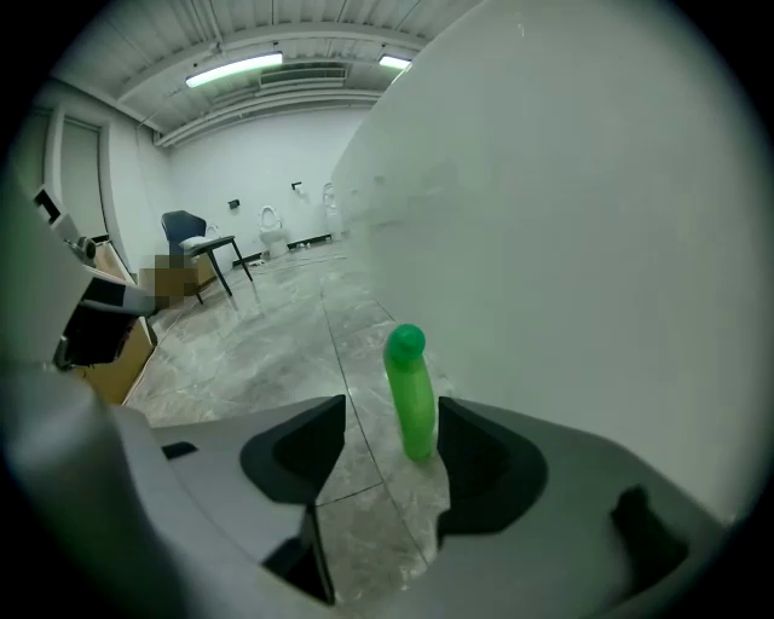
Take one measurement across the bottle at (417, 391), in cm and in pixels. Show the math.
Real span ≈ 4.4 cm
Endpoints: (391, 396), (432, 389)
Span in pixels = sqrt((432 - 391)^2 + (396 - 389)^2) = 42 px
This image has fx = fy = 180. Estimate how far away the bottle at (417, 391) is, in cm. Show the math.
Depth = focal length * real span / span in pixels = 180 * 4.4 / 42 = 18.9 cm
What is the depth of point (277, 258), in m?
2.454
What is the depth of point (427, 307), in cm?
38.1
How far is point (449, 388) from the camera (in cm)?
36.1
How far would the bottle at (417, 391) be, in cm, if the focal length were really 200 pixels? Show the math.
Depth = focal length * real span / span in pixels = 200 * 4.4 / 42 = 21.0 cm
